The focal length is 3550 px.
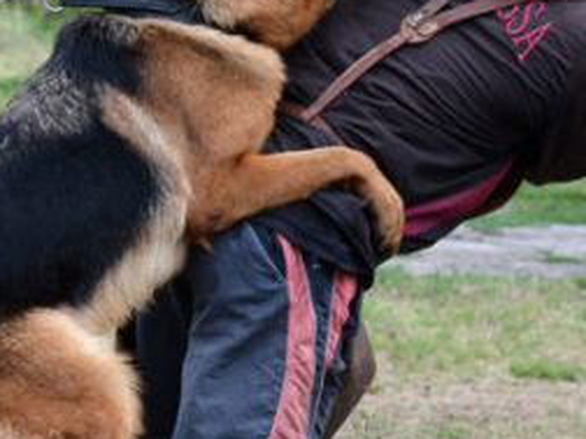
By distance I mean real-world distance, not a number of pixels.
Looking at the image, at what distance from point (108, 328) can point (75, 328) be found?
21cm

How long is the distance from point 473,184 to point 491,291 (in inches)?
462

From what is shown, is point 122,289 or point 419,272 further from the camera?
point 419,272

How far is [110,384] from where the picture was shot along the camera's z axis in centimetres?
651

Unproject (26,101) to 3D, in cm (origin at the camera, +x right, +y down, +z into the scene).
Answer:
(-52, -23, 701)

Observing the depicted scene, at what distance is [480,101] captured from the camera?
23.4ft

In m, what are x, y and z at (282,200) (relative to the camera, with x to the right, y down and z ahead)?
(-0.02, -0.04, 6.93)

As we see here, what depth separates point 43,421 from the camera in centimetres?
638

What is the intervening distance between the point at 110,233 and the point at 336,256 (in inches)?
22.9

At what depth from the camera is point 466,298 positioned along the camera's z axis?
740 inches

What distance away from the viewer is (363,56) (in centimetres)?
722

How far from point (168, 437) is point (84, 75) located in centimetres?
83

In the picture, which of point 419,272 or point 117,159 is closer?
point 117,159

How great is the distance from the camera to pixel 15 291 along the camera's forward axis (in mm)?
6487

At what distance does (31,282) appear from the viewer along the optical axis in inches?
256

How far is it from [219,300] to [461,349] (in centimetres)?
952

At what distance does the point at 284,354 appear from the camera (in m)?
6.72

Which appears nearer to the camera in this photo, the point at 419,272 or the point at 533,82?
the point at 533,82

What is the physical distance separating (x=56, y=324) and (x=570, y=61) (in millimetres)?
1237

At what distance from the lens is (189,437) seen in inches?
260

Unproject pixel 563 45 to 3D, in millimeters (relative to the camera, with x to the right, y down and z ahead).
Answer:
(538, -347, 7064)
